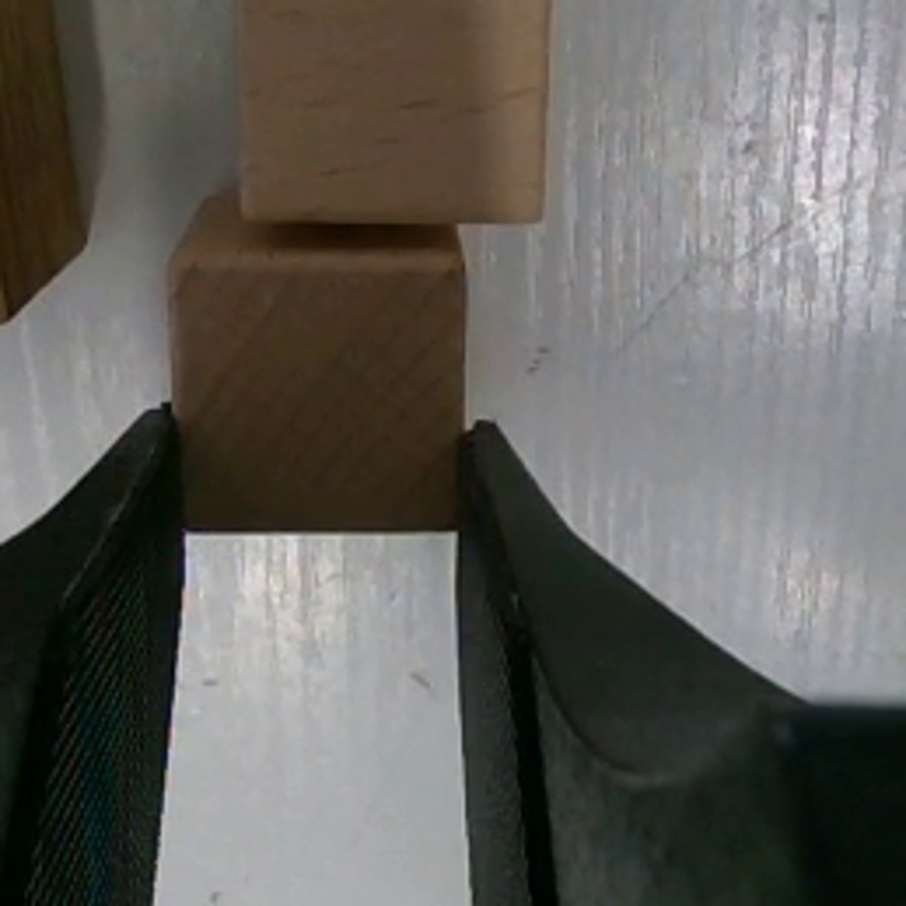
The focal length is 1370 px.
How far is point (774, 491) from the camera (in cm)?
17.1
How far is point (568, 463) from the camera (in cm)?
17.1
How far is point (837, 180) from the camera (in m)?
0.16
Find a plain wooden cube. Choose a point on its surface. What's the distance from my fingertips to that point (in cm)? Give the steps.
Where the fingertips would meet: pixel (325, 448), depth: about 14.9 cm
Plain wooden cube: pixel (390, 22), depth: about 12.8 cm
Forward = object depth - fingertip depth = 12.8 - 14.9 = -2.1 cm
Right of the fingertips: about 0.7 cm
Down from the fingertips: about -4.2 cm
Distance = sqrt(forward^2 + right^2 + down^2) = sqrt((-2.1)^2 + 0.7^2 + (-4.2)^2) = 4.7 cm
